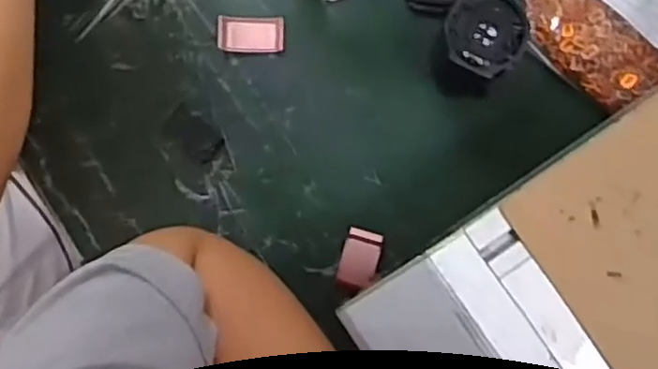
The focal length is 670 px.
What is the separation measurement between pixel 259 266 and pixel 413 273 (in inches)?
4.20

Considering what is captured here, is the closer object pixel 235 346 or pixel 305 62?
pixel 235 346

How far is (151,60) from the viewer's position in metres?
0.460

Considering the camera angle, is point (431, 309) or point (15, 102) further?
point (15, 102)

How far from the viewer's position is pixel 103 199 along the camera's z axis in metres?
0.453

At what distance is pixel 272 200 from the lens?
1.478 ft

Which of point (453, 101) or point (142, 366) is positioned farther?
point (453, 101)

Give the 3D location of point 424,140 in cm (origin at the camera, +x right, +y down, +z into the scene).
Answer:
(6.4, -2.9, 44.8)

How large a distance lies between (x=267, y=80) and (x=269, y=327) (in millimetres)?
180

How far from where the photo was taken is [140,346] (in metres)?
0.283

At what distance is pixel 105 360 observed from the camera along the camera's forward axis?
267 millimetres

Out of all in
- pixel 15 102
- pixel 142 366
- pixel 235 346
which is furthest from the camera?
pixel 15 102

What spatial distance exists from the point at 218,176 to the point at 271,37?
0.101 meters

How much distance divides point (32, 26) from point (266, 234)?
0.204 meters

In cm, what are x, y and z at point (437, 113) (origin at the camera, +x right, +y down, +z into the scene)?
(7.2, -4.7, 44.9)

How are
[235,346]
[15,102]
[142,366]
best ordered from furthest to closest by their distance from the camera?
1. [15,102]
2. [235,346]
3. [142,366]

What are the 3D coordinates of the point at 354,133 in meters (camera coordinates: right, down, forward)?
(0.017, -0.034, 0.451)

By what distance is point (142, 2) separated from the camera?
0.463 metres

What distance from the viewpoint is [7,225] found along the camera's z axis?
645mm

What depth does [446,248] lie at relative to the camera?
0.980ft

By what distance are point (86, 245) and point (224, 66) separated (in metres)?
0.152

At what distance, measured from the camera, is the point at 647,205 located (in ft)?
0.964

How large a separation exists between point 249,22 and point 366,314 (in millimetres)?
230
